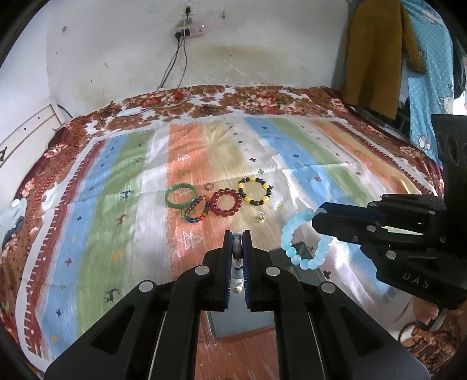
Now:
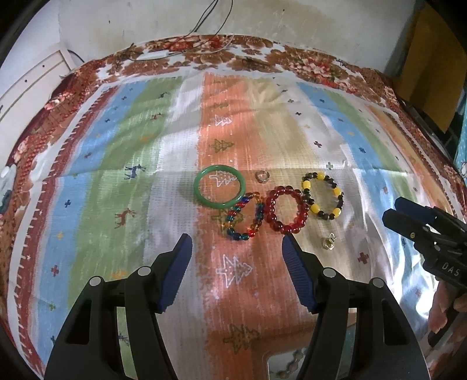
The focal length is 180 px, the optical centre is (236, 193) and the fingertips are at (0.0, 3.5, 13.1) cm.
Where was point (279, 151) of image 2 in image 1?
[222, 170]
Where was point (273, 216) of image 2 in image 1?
[216, 207]
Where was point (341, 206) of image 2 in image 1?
[269, 195]
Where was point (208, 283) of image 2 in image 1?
[173, 247]
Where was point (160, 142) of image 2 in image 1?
[142, 175]
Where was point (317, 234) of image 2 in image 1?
[249, 215]
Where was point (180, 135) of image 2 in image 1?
[155, 170]
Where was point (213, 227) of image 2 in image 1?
[177, 218]
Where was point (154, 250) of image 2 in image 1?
[141, 234]
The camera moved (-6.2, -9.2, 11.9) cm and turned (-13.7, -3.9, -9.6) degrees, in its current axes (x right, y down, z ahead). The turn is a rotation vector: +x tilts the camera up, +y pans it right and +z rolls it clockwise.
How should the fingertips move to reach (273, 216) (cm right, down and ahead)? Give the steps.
Same point in image 1: (216, 207)
Lens distortion: small
Without the rotation = (216, 207) rotated by (13.7, 3.9, 9.6) degrees = (230, 161)
Disparity in y = 161 - 216 = -55 px
Pixels from centre = 161 - 193 = -32 px
Depth = (focal length × move down - pixels from centre × move ahead) / disparity = (180 × (-9.2) - (-32) × 11.9) / (-55) = (-1656 - (-380.8)) / (-55) = -1275.2 / (-55) = 23.2 cm
Right of the camera = (x - centre x) × depth / focal length = (273 - 236) × 23.2 / 180 = 4.8 cm
Down from the camera = (y - centre y) × depth / focal length = (216 - 193) × 23.2 / 180 = 3.0 cm
Offset = (right, down, depth) - fingertips = (4.8, 3.0, 23.2) - (0.0, 3.5, 13.1) = (4.8, -0.5, 10.1) cm
Would closing now pinch that exact spot? no
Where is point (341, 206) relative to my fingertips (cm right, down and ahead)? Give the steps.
Same point in image 1: (269, 195)
Lens distortion: too large to triangulate
Depth by eye ≈ 24.7 cm
Right of the camera ≈ 16.3 cm
Down from the camera ≈ 2.1 cm
Offset = (right, down, depth) - fingertips = (16.3, 2.1, 24.7) - (0.0, 3.5, 13.1) = (16.3, -1.4, 11.6) cm
Would closing now pinch that exact spot? no
